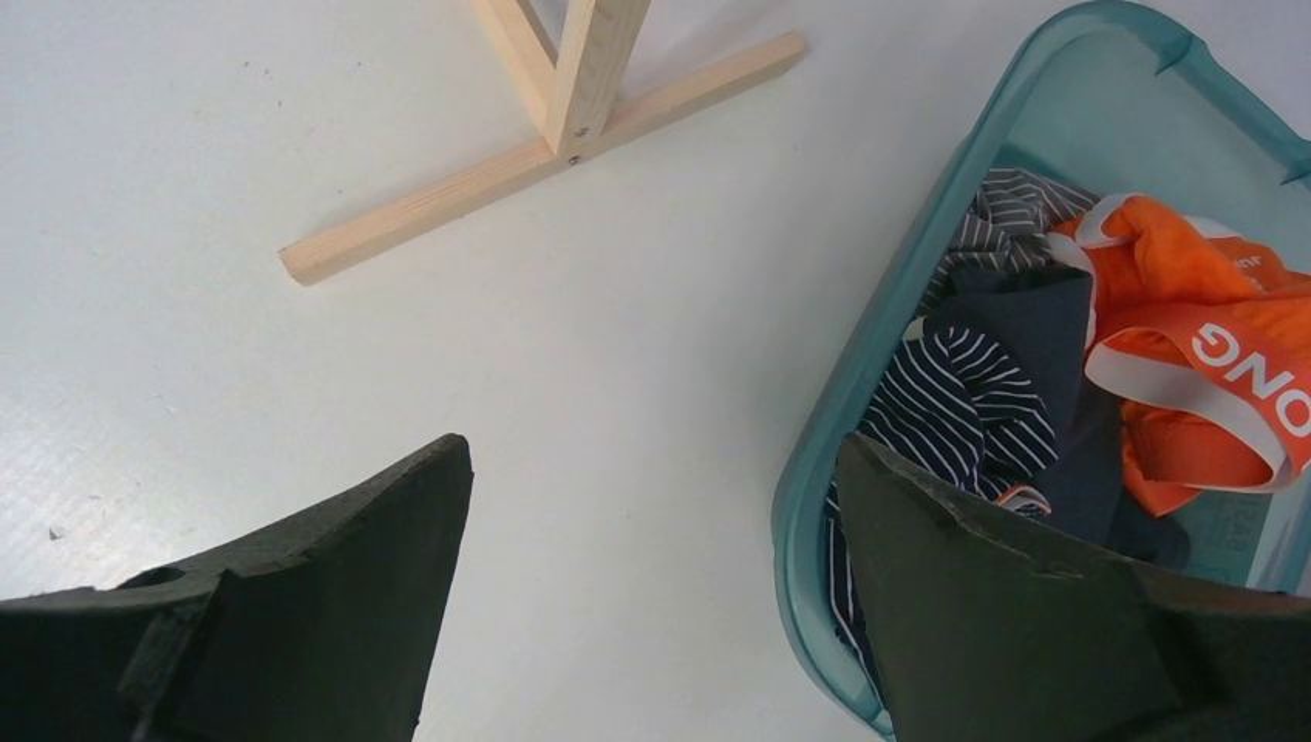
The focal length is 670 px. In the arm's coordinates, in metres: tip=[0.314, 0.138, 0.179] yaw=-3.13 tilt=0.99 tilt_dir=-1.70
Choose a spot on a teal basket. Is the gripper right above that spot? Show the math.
Teal basket: pixel (1116, 112)
Going straight down, the gripper lands at: (577, 436)
Gap right in the image ≈ 0.286 m
Gap up in the image ≈ 0.174 m
Image right, in the arm's axes = (cos(yaw), sin(yaw)) = (cos(-3.13), sin(-3.13)) = (-1.000, -0.012)
Image up, in the arm's axes = (-sin(yaw), cos(yaw)) = (0.012, -1.000)
Move = gap right × image right + gap up × image up = 0.286 × (-1.000, -0.012) + 0.174 × (0.012, -1.000) = (-0.284, -0.177) m
New position = tip + move = (0.314, 0.138) + (-0.284, -0.177) = (0.030, -0.039) m
Length of the move = √((-0.284)² + (-0.177)²) = 0.335 m
Lined up (within 0.02 m)? 0.335 ≥ 0.02, so no
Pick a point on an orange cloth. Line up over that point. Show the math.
Orange cloth: pixel (1198, 297)
Going straight down, the gripper lands at: (577, 436)
Gap right in the image ≈ 0.290 m
Gap up in the image ≈ 0.066 m
Image right, in the arm's axes = (cos(yaw), sin(yaw)) = (cos(-3.13), sin(-3.13)) = (-1.000, -0.012)
Image up, in the arm's axes = (-sin(yaw), cos(yaw)) = (0.012, -1.000)
Move = gap right × image right + gap up × image up = 0.290 × (-1.000, -0.012) + 0.066 × (0.012, -1.000) = (-0.289, -0.069) m
New position = tip + move = (0.314, 0.138) + (-0.289, -0.069) = (0.025, 0.069) m
Length of the move = √((-0.289)² + (-0.069)²) = 0.297 m
Lined up to begin with (within 0.02 m)? 0.297 ≥ 0.02, so no
